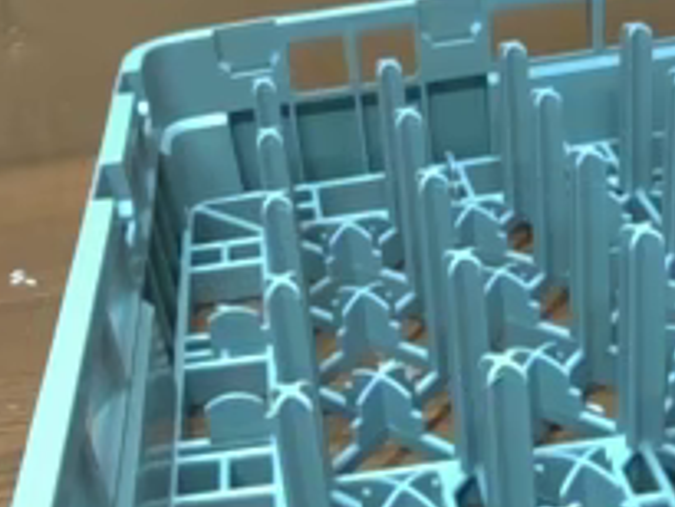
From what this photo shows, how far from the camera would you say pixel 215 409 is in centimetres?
38.2

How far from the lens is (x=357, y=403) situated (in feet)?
1.205

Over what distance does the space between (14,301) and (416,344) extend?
19.6 cm

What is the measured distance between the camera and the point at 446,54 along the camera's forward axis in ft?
1.638

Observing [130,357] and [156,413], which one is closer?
[130,357]

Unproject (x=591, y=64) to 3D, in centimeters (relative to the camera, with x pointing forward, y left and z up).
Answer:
(50.4, -11.9, 8.9)

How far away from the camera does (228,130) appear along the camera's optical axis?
1.665 feet

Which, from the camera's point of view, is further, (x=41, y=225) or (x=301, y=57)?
(x=41, y=225)

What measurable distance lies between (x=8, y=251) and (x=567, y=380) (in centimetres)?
30.8

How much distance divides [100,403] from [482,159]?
285 millimetres

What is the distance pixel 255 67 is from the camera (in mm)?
498

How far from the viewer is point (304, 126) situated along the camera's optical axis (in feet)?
1.690

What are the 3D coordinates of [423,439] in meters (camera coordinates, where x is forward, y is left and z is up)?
(0.366, -0.028, -0.062)

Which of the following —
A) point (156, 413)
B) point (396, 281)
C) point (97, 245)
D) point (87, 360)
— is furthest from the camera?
point (396, 281)

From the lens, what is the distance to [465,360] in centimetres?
33.0

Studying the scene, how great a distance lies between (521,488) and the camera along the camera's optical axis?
282 mm

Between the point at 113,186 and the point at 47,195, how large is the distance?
0.246 metres

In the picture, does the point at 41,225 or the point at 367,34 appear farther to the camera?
the point at 41,225

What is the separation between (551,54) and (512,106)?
0.075 metres

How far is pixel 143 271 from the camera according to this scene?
0.373 meters

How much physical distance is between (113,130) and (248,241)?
0.106 metres

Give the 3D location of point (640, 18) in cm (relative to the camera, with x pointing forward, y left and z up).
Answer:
(52.4, -14.8, 11.6)

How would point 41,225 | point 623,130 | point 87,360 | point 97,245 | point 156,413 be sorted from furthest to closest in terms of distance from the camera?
point 41,225 → point 623,130 → point 156,413 → point 97,245 → point 87,360
